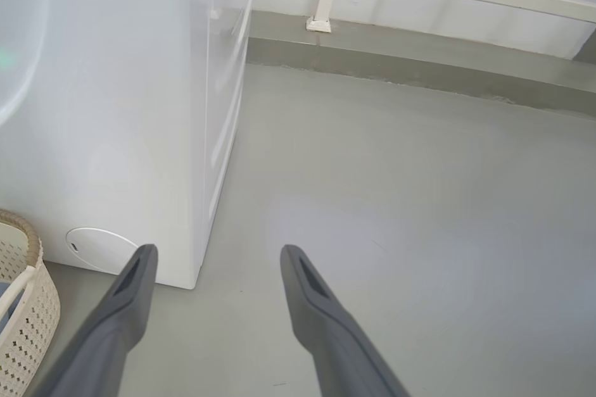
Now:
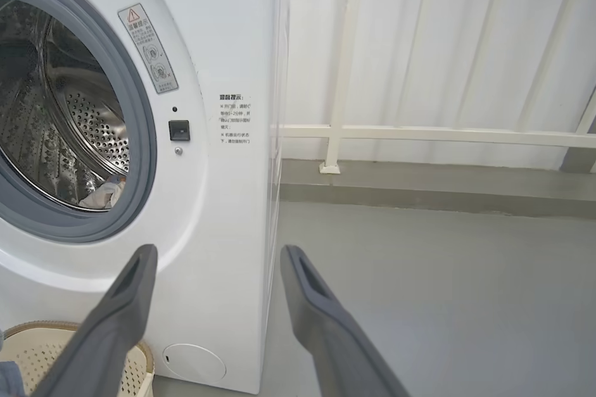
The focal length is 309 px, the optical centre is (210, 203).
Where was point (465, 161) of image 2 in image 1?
[477, 34]
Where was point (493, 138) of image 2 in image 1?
[521, 3]
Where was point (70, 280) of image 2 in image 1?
out of view
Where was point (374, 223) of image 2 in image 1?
[360, 97]
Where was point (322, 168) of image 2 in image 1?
[309, 23]
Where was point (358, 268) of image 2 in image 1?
[335, 147]
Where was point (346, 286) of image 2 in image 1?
[318, 167]
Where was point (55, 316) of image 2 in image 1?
out of view
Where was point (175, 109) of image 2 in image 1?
out of view
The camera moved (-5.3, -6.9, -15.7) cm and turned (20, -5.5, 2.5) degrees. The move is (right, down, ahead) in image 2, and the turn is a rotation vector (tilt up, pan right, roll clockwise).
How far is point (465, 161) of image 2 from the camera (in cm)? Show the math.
Match in image 1: (477, 34)
Lens distortion: too large to triangulate
Depth ≈ 106.0 cm
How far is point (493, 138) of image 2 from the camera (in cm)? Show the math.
Match in image 1: (521, 3)
Lens distortion: too large to triangulate
Depth ≈ 90.9 cm
